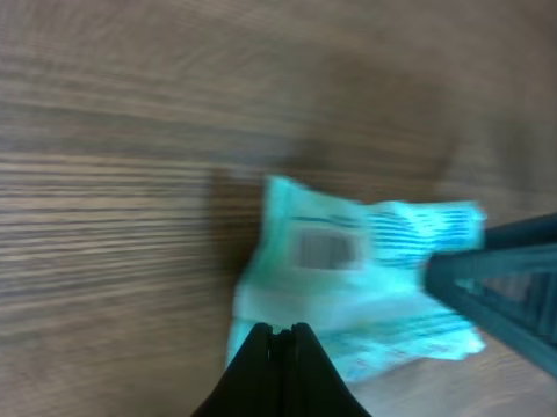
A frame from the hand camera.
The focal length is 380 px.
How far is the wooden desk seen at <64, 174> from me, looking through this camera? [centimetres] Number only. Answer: 10.6
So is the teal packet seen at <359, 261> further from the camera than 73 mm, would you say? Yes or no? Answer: Yes.
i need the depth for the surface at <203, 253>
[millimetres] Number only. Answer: 129
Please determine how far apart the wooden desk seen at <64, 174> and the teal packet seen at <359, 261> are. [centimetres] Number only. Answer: 10.8
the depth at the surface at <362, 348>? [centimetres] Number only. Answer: 14.9
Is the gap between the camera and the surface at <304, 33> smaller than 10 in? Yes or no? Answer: Yes.
